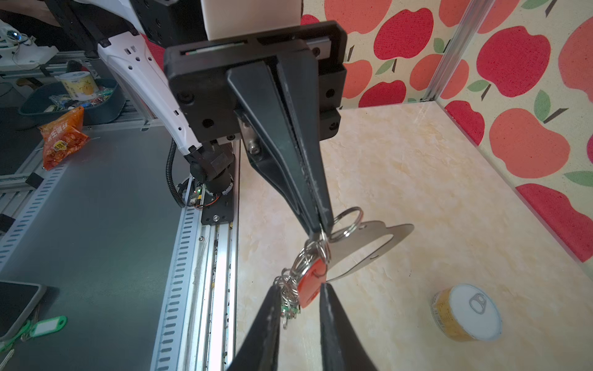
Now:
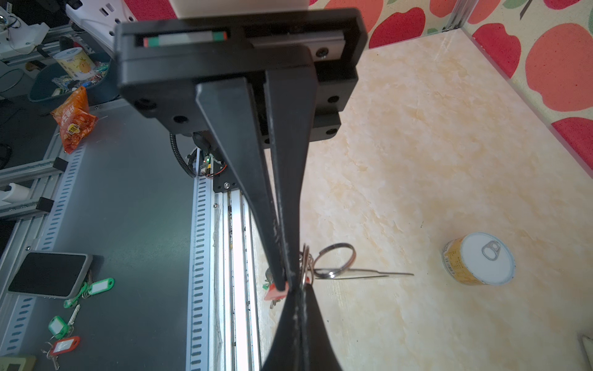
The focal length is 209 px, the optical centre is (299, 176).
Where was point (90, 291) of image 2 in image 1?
[32, 332]
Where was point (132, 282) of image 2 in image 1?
[88, 322]
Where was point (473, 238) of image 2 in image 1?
[460, 290]
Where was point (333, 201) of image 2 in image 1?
hidden
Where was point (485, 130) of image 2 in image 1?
[462, 187]
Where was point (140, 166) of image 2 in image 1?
[125, 190]
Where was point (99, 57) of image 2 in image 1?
[104, 83]
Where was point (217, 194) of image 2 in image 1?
[204, 226]
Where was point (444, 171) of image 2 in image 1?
[428, 222]
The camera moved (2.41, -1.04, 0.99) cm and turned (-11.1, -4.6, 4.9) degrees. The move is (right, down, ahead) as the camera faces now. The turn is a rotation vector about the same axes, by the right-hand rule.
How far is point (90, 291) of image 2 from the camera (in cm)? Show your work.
Same point in image 1: (32, 332)
Lens distortion: small, but non-square pixels can throw off triangulation
Depth by eye: about 42.4 cm
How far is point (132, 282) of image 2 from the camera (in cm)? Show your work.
Same point in image 1: (88, 322)
Lens distortion: small, but non-square pixels can throw off triangulation
Depth by eye: about 42.9 cm
